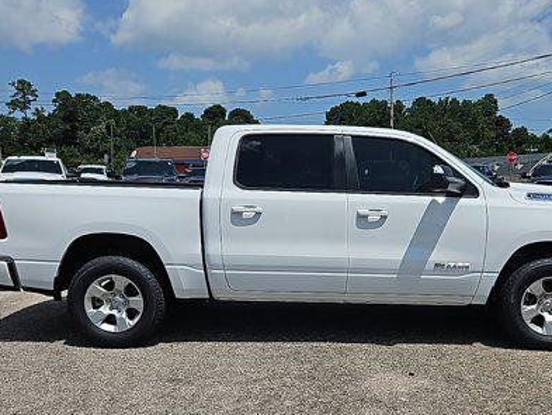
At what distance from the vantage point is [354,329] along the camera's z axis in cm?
585

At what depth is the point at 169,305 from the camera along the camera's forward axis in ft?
20.4

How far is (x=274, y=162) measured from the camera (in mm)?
5357

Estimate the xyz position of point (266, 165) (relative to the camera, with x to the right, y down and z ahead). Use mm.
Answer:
(-77, -350, 5365)

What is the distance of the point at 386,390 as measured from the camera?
430 centimetres

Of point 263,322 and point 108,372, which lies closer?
point 108,372

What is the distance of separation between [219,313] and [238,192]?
1.82 meters

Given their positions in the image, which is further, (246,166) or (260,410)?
(246,166)

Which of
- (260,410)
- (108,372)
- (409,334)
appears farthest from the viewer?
(409,334)

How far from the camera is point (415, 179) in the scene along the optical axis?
17.2 feet

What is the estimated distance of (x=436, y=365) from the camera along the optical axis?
15.8 feet

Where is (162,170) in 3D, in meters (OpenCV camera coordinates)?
(-3.40, -1.08, 19.45)

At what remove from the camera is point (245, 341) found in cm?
552

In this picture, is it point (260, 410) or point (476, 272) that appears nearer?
point (260, 410)

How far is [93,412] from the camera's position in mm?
4062

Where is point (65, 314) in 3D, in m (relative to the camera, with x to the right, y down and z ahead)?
(-2.20, 1.12, 6.72)

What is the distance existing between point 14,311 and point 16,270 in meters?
1.66

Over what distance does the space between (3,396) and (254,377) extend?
1.72 m

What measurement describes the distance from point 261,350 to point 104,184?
1.97 metres

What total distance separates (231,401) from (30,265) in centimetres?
236

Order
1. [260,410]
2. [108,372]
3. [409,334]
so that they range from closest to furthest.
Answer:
[260,410] → [108,372] → [409,334]

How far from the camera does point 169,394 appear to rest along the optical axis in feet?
14.2

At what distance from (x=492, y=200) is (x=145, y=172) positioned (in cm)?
1538
